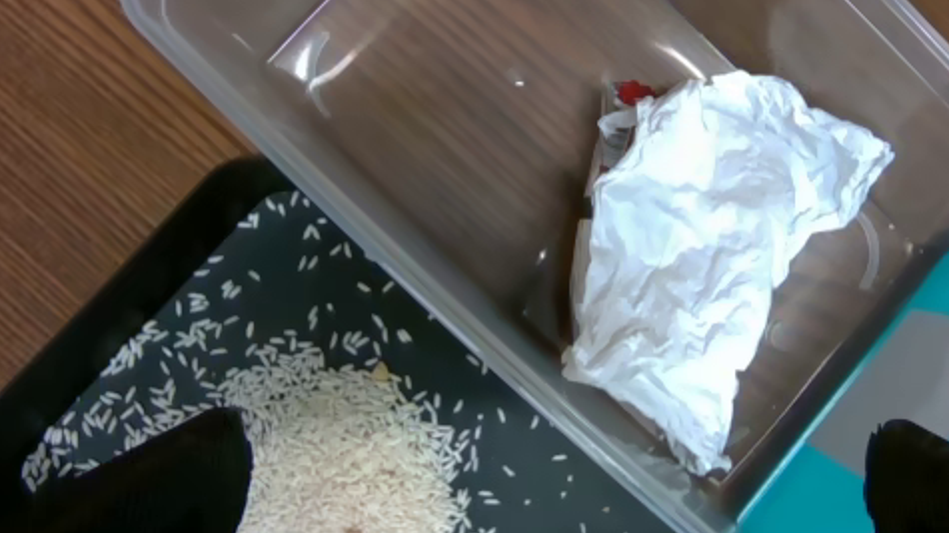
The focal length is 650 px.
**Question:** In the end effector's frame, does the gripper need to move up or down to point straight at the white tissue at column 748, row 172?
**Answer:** down

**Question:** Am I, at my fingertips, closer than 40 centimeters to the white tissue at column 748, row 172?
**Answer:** yes

